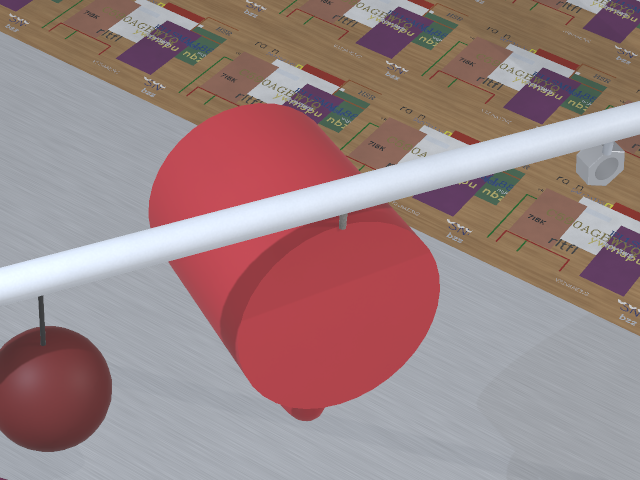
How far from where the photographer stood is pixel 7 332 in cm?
99.5

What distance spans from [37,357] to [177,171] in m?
0.117

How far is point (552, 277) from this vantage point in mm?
2227

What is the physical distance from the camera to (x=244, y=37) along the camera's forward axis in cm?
257.4

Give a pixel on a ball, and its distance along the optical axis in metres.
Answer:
(52, 389), 0.573 metres

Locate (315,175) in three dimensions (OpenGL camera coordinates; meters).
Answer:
(-0.002, 0.024, -0.636)

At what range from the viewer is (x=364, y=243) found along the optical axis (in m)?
0.618

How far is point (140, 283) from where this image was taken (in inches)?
40.67

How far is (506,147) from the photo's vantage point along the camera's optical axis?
617mm

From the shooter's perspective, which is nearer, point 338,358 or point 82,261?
point 82,261

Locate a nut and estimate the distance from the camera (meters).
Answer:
(599,164), 0.664 meters

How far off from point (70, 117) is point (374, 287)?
556 millimetres

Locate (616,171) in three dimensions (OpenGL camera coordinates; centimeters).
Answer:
(11.2, 2.6, -65.9)

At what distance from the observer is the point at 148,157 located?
1121 millimetres

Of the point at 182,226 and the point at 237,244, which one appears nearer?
the point at 182,226

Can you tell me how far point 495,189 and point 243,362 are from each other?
175.1cm

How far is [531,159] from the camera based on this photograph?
0.623 metres

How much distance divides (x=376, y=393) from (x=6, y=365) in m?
0.425

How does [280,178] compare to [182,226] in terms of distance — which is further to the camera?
[280,178]
